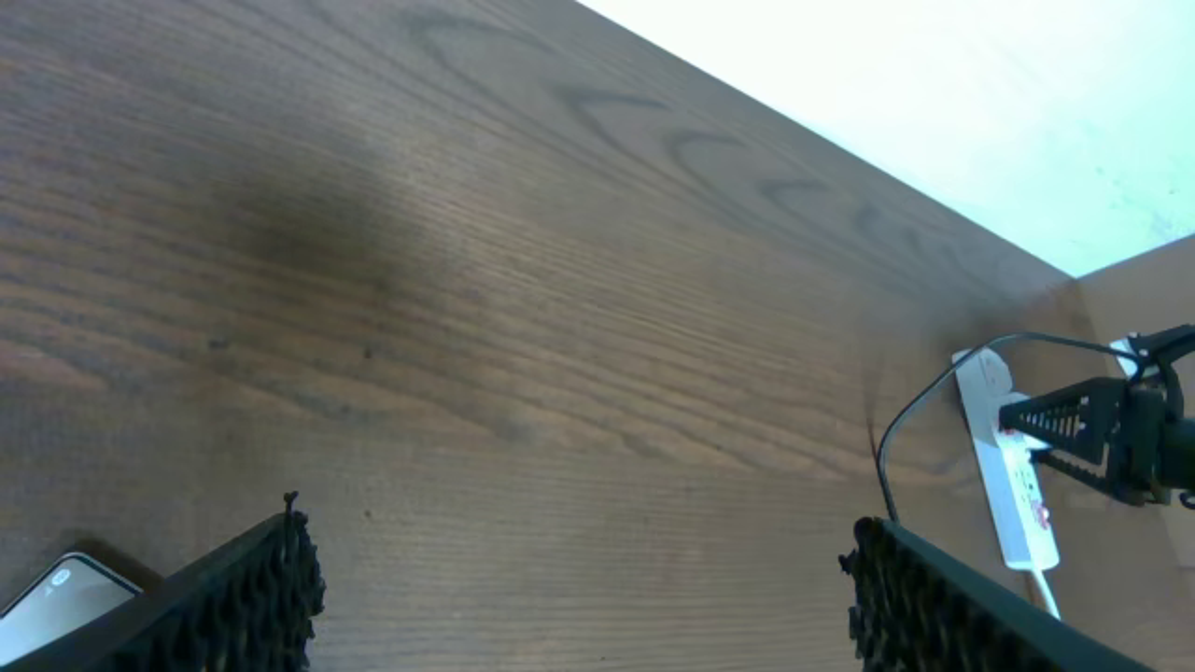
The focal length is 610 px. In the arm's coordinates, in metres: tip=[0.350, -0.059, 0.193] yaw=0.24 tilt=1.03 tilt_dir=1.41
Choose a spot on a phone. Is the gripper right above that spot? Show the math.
Phone: at (77, 590)
Spot straight below the gripper: (326, 596)
Error right in the image ~ -0.081 m
Error up in the image ~ -0.001 m
Image right, in the arm's axes = (cos(yaw), sin(yaw)) = (cos(0.24), sin(0.24)) = (0.971, 0.238)
Image up, in the arm's axes = (-sin(yaw), cos(yaw)) = (-0.238, 0.971)
Move = error right * image right + error up * image up = -0.081 * (0.971, 0.238) + (-0.001) * (-0.238, 0.971) = (-0.078, -0.020) m
Target = tip + move = (0.350, -0.059) + (-0.078, -0.020) = (0.272, -0.079) m
Length of the move = sqrt((-0.078)**2 + (-0.020)**2) = 0.081 m
Lined up (within 0.02 m)? 0.081 >= 0.02, so no
